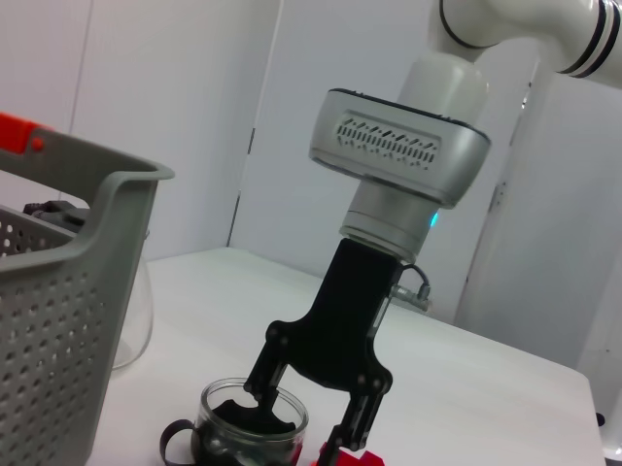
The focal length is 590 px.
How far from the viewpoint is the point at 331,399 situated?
549 mm

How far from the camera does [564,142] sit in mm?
858

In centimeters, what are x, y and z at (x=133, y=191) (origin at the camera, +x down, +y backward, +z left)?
(-2.4, -30.7, 8.9)

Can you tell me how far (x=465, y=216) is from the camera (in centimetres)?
89.8

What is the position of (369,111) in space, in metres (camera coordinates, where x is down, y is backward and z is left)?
(-0.073, -0.343, -0.037)

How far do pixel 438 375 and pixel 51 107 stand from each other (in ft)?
1.64

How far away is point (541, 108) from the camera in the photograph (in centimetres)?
86.0

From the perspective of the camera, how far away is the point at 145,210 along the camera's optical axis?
326mm

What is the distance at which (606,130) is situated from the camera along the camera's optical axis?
0.84 meters

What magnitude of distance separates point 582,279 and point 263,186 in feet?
1.66

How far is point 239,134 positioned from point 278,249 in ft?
0.66

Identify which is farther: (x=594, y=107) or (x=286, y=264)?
(x=286, y=264)

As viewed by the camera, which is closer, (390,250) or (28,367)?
(28,367)

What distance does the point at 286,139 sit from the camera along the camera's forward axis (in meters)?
0.96

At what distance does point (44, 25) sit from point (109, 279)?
13.76 inches

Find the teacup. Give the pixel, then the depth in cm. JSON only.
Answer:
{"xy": [247, 426], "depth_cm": 40.7}

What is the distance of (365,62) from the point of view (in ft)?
2.99

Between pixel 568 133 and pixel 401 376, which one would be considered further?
pixel 568 133
